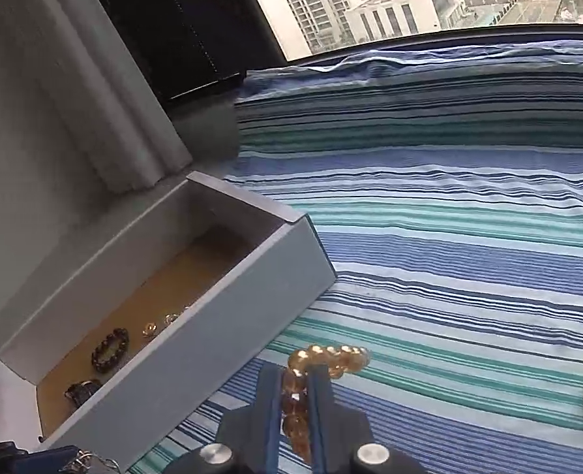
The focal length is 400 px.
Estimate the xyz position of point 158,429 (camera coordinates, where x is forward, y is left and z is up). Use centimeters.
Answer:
(37.8, 14.3, -20.3)

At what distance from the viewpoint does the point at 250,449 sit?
0.081m

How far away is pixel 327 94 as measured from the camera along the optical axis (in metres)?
0.680

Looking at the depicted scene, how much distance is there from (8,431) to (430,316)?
54.3 cm

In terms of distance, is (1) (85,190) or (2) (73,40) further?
(1) (85,190)

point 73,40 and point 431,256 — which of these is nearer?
point 431,256

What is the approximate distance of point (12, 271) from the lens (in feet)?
3.174

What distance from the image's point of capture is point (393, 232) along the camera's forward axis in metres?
0.487

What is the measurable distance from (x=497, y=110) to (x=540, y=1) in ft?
0.799

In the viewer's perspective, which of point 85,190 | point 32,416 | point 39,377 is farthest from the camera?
point 85,190

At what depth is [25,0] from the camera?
711mm

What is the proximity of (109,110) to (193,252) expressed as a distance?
19.63 inches

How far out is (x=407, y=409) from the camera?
31.0 cm

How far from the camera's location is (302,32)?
31.54 inches

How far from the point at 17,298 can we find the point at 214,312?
89.5 centimetres

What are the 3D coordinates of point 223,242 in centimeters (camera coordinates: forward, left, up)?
(63.3, 10.8, -0.8)

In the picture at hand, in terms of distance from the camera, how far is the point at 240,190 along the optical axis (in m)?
0.513

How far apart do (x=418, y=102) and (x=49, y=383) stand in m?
0.749

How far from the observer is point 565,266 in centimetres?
33.6

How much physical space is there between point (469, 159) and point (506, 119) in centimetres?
8.7

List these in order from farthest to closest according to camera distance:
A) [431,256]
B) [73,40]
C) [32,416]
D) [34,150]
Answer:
1. [34,150]
2. [73,40]
3. [32,416]
4. [431,256]

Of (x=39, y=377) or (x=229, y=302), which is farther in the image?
(x=39, y=377)

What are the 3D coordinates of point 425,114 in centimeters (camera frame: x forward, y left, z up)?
(58.7, -20.9, 19.4)
